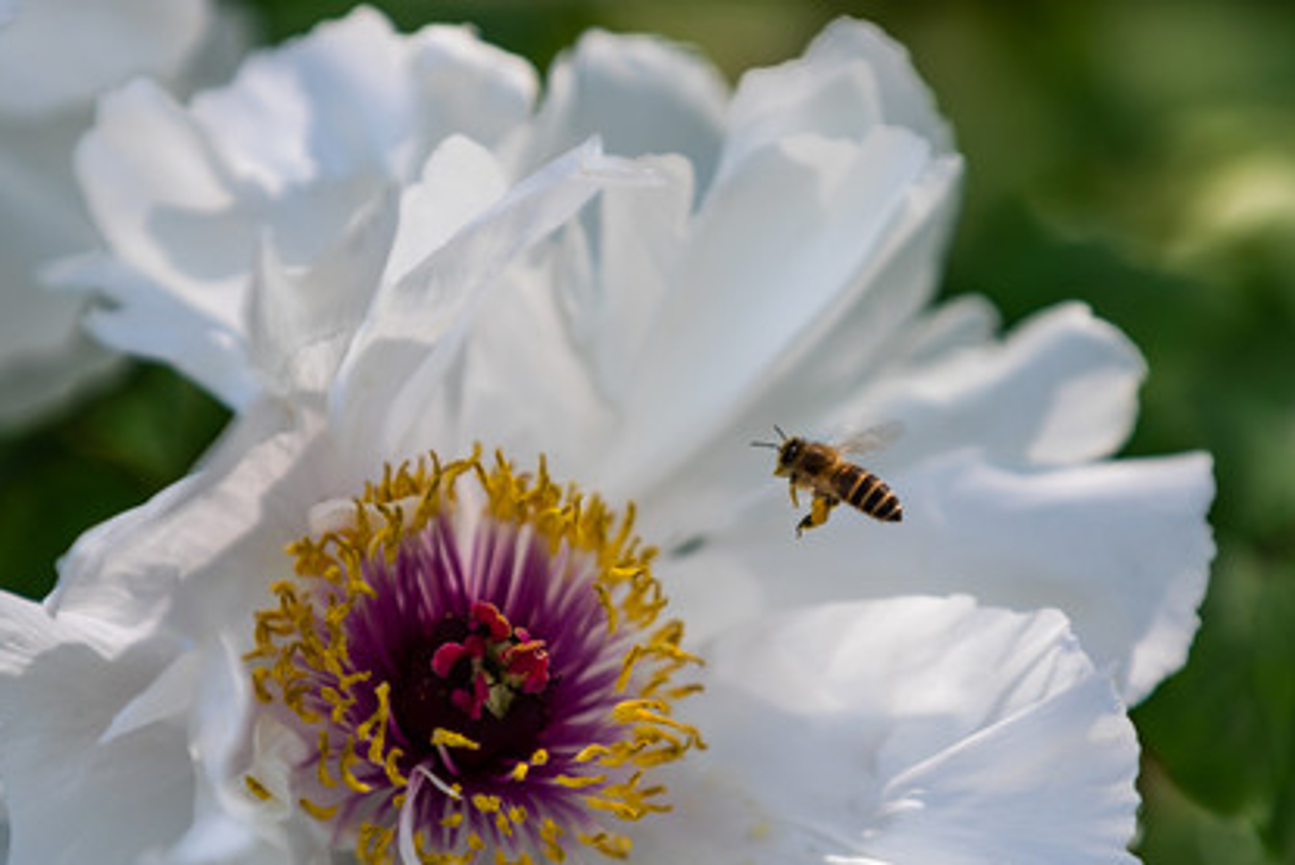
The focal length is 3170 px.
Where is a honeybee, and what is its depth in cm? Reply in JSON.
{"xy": [834, 476], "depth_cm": 27.0}
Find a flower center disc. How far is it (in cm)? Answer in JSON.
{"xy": [475, 669], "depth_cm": 27.9}
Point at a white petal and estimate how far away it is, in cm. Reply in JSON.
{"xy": [990, 554], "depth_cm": 27.5}
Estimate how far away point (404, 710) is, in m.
0.279
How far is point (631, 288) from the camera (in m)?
0.279
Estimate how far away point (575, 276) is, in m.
0.280
